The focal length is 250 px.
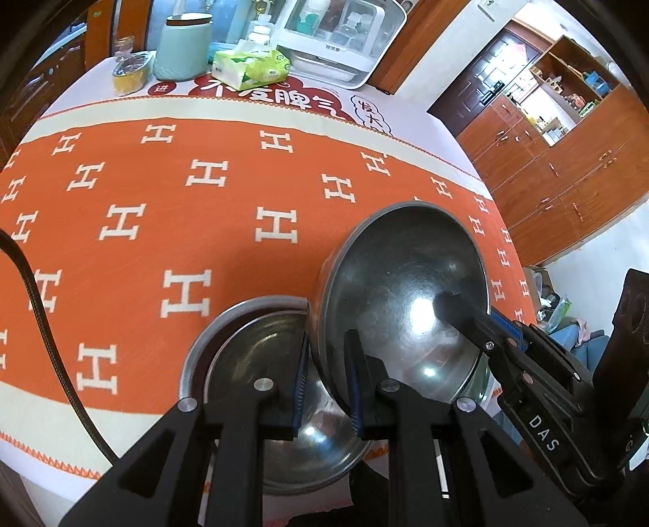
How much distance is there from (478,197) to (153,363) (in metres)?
0.714

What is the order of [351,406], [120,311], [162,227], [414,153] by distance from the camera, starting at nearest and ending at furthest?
1. [351,406]
2. [120,311]
3. [162,227]
4. [414,153]

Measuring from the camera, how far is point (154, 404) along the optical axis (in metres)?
0.150

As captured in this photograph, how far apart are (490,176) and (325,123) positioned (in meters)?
1.933

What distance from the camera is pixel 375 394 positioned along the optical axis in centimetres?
7.5

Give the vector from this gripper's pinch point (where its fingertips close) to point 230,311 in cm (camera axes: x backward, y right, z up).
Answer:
(-3.1, -6.3, 1.0)

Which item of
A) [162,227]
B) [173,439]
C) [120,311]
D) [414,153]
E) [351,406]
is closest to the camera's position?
[173,439]

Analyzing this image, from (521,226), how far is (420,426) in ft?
6.645

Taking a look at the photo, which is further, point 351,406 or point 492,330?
point 492,330

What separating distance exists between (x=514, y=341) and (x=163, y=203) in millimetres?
315

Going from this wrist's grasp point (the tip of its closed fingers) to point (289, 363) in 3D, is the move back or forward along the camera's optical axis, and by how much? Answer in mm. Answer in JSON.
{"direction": "back", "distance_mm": 42}

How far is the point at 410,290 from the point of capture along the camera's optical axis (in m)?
0.137

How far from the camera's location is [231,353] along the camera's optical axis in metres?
0.159

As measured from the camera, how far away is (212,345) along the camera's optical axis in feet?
0.496

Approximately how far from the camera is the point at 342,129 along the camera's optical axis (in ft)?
1.299

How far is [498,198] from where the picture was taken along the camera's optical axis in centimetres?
157.5

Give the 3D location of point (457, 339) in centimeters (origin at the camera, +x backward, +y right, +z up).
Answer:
(-13.4, 8.3, -4.0)

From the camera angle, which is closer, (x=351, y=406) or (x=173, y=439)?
(x=173, y=439)

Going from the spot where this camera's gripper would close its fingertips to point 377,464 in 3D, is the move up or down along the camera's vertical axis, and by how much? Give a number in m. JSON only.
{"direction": "down", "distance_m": 0.159}

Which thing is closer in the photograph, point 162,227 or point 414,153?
point 162,227

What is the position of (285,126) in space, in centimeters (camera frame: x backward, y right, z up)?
(-34.0, -5.9, 23.3)

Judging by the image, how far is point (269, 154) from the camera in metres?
0.302

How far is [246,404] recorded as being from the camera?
67mm

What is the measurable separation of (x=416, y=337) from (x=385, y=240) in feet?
0.206

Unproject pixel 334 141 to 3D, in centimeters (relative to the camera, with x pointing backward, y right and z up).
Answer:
(-37.0, 1.9, 21.9)

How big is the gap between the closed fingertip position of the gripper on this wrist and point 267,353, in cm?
5.9

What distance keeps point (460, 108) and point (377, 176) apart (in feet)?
9.862
